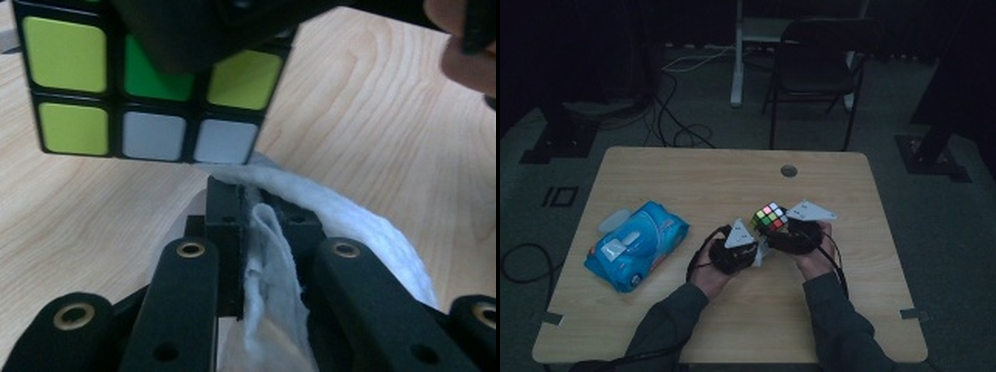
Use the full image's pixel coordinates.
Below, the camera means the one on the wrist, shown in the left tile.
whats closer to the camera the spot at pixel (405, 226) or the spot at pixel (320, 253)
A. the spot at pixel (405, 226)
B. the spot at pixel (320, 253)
B
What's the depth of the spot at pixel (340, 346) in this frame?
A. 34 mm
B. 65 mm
B
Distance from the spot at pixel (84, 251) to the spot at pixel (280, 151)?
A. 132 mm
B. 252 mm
A
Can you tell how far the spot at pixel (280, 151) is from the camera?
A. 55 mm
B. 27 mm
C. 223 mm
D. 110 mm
C
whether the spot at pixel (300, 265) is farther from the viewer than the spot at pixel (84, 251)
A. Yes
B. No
B
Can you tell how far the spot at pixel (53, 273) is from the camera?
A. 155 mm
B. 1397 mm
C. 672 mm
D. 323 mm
A
